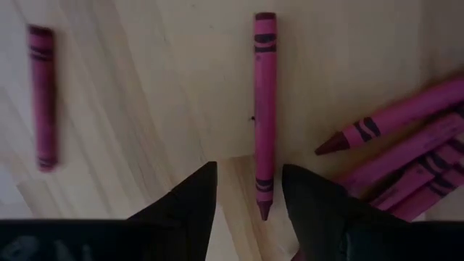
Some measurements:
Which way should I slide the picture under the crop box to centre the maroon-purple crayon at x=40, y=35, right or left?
right
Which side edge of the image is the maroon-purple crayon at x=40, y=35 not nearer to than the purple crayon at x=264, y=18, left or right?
right
